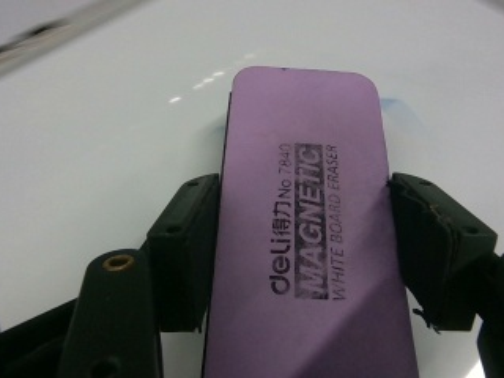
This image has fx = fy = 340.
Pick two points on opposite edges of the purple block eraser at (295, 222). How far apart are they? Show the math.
True size ~ 4.4 cm
Edge pixels: (219, 222), (392, 222)
Apparent size = 392 - 219 = 173 px
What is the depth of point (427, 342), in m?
0.110
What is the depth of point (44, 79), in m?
0.163
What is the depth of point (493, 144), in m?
0.143
